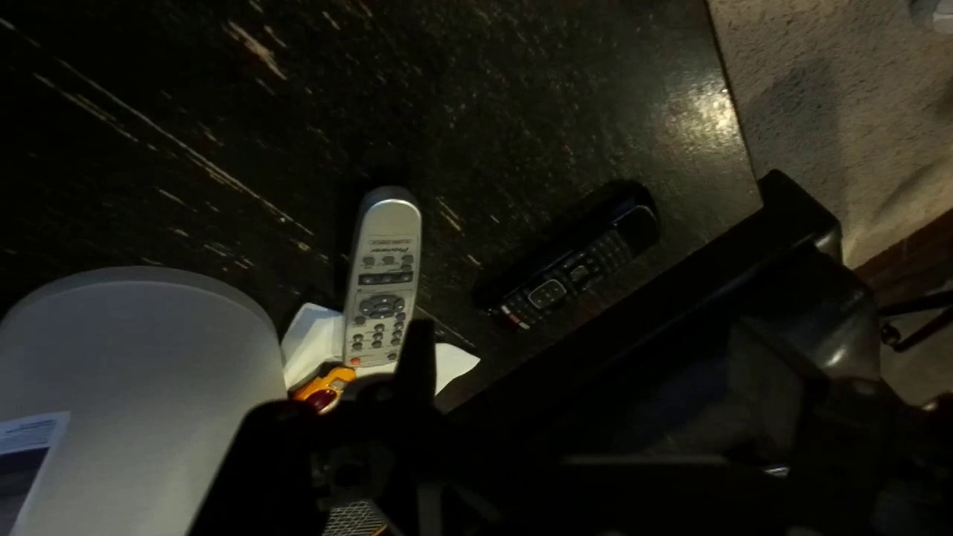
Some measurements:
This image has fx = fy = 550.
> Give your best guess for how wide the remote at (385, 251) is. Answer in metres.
Approximately 0.044 m.
